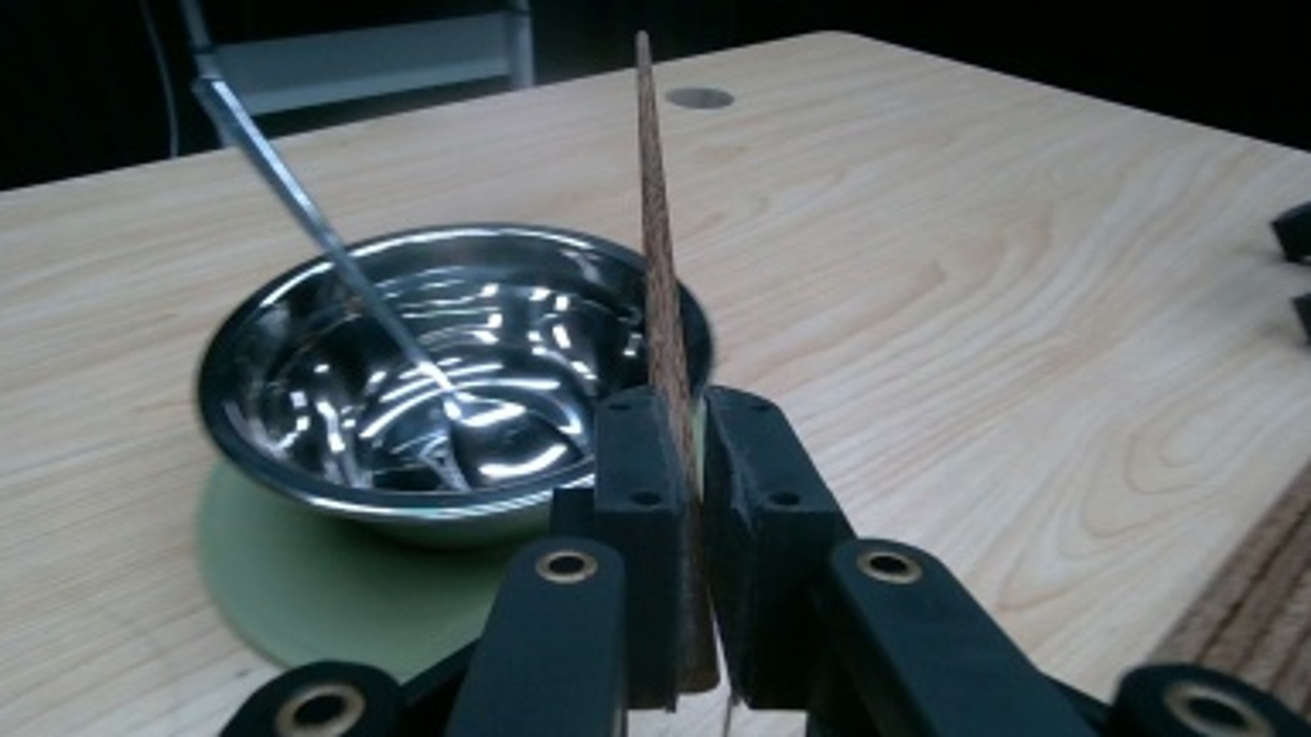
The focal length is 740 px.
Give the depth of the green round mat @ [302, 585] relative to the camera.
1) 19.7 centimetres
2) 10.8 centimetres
1

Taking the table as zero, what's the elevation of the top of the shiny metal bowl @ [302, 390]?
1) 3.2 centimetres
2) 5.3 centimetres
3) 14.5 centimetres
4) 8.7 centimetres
2

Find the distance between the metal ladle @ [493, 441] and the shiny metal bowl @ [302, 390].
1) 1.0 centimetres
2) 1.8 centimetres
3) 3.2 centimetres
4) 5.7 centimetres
4

